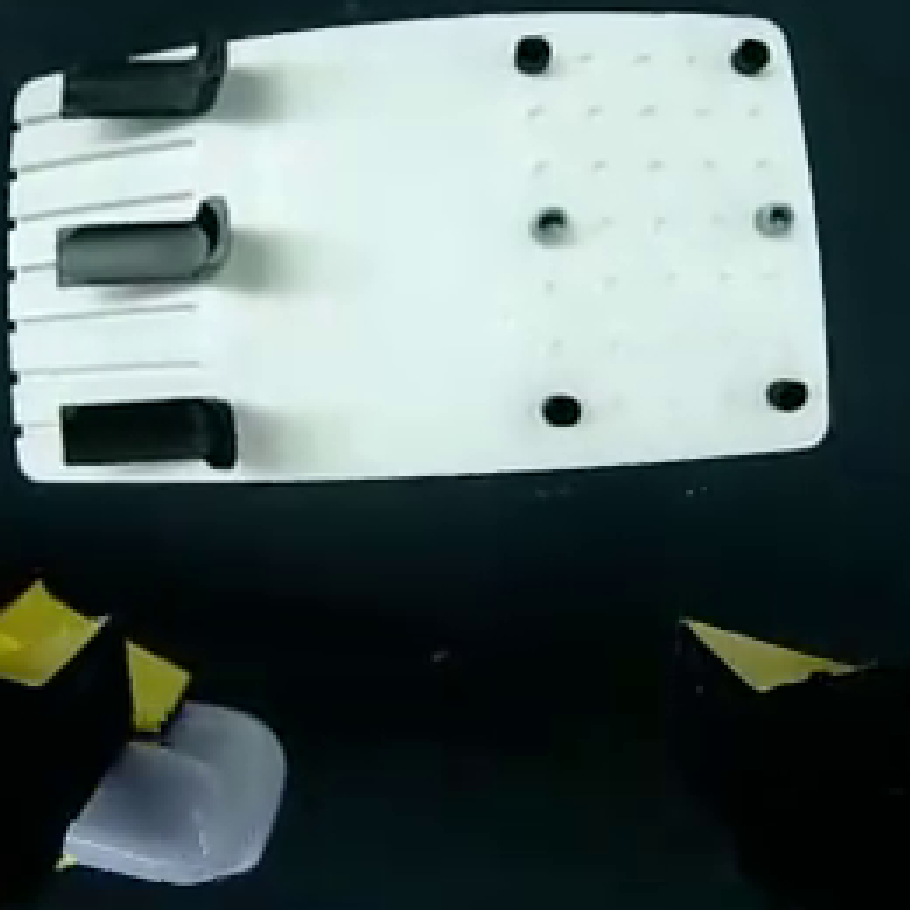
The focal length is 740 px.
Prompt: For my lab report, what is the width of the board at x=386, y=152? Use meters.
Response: 0.159 m

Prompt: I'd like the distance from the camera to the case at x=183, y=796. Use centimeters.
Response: 10.4 cm

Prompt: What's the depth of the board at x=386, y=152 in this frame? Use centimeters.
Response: 24.3 cm

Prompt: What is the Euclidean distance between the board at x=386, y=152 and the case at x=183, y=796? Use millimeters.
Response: 202 mm

